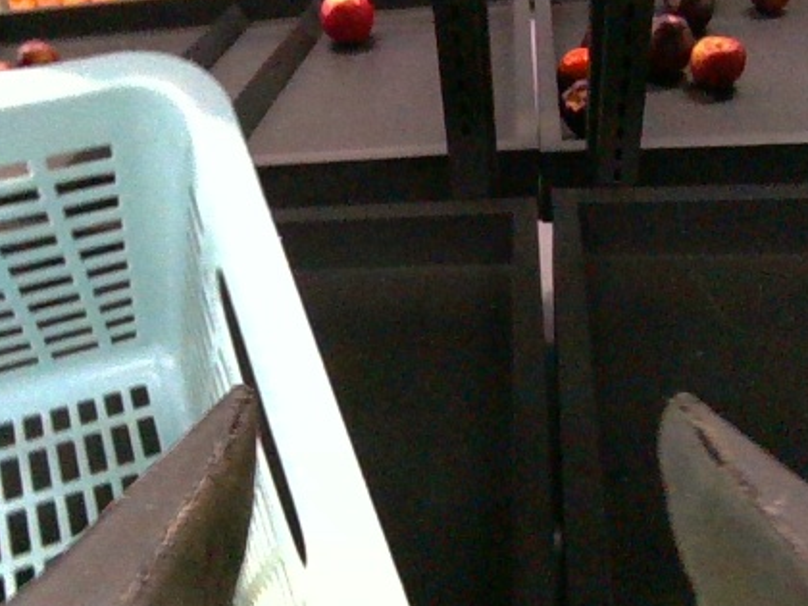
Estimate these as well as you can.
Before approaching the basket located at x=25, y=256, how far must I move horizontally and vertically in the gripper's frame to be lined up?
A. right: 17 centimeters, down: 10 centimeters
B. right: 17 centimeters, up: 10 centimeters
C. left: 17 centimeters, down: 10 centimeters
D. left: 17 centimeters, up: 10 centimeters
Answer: C.
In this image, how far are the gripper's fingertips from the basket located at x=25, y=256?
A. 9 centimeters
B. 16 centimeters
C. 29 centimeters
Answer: C.
